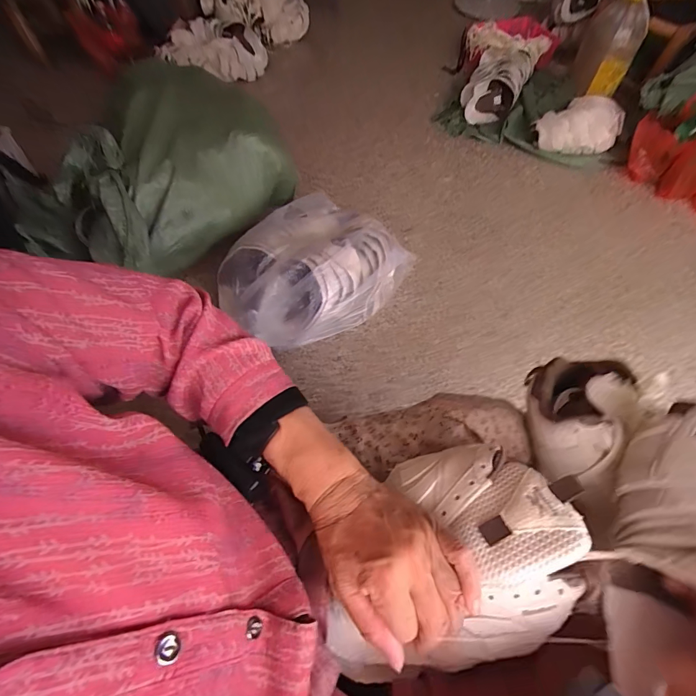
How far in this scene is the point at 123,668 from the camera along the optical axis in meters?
0.17

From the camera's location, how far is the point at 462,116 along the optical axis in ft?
4.62

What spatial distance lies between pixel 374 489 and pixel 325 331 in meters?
0.66

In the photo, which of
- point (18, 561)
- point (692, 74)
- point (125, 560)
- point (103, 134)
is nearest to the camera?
point (18, 561)

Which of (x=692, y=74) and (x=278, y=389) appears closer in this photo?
(x=278, y=389)

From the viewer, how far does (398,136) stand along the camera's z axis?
1.33 meters

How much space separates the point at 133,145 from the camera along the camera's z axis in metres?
1.21

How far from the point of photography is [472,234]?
115.9 centimetres

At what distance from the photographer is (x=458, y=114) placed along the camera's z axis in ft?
4.61

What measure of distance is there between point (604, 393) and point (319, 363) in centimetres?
64.7

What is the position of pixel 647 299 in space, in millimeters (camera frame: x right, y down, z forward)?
(828, -135, 1064)

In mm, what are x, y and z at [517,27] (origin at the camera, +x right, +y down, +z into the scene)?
(697, -1319, 1586)

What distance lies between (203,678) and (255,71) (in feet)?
5.58

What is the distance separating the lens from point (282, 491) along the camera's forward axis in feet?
1.18

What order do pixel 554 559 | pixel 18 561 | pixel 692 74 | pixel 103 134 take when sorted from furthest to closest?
1. pixel 692 74
2. pixel 103 134
3. pixel 554 559
4. pixel 18 561

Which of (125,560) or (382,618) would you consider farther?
(382,618)

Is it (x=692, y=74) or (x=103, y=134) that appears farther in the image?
(x=692, y=74)

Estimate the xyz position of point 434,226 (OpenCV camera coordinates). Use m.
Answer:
(0.265, -0.371, 1.175)

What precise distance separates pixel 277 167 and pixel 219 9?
0.78m

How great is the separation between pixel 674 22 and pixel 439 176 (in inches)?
44.51

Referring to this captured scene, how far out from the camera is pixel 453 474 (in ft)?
1.03

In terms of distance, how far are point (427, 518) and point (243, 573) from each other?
13.7cm

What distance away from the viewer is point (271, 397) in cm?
31.1
